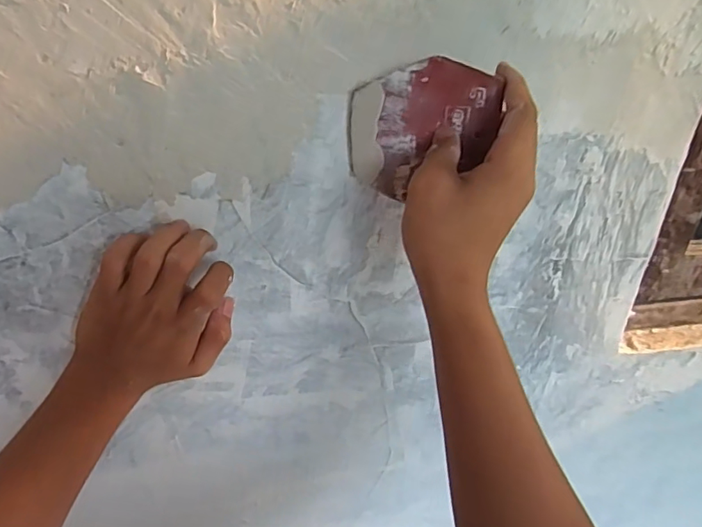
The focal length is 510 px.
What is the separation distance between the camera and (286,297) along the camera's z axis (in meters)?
0.406

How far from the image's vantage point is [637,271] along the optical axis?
0.505 meters

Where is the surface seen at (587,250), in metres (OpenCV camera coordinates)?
(0.212, -0.011, 0.477)

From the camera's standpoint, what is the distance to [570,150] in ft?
1.398

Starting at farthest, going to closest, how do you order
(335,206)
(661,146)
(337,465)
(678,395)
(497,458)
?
(678,395) → (337,465) → (661,146) → (335,206) → (497,458)

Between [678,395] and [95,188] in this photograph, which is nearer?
[95,188]

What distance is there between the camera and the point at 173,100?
1.037 feet

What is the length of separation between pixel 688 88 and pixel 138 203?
0.437m

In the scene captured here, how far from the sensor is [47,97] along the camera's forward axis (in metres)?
0.294

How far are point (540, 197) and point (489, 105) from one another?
134 mm

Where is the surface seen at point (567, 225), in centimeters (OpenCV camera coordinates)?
(18.6, -3.2, 45.6)

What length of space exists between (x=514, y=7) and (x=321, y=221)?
0.198m

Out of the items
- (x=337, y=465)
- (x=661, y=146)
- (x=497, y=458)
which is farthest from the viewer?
(x=337, y=465)

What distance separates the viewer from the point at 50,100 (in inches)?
11.62

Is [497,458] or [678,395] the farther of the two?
[678,395]

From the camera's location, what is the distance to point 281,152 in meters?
0.354

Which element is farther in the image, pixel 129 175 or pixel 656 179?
pixel 656 179

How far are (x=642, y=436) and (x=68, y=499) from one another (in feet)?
2.059

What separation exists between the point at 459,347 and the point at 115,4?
0.921ft

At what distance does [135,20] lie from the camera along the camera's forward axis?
292 mm

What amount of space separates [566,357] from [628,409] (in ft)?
0.457

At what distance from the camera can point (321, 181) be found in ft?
1.221

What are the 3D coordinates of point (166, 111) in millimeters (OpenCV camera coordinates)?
(-118, -96, 318)
